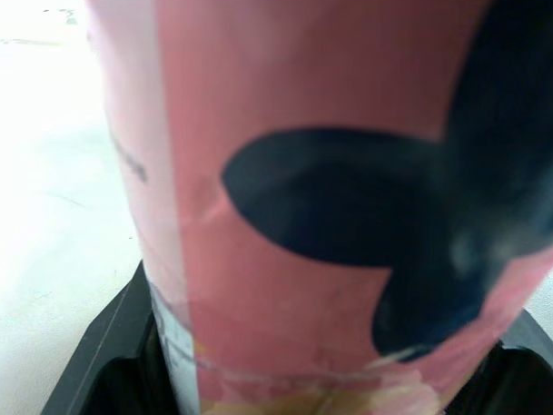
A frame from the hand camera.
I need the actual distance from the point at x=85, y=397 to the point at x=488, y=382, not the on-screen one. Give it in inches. Just about 2.7 in.
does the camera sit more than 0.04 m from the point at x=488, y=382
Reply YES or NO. YES
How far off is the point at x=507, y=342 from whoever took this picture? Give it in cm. The camera is 6.1 cm from the point at x=507, y=342.
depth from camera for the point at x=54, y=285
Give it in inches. 4.1 in or so.
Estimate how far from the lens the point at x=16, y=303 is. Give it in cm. Maybe 9.9 cm.
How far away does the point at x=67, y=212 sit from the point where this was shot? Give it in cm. Estimated at 13.0 cm.
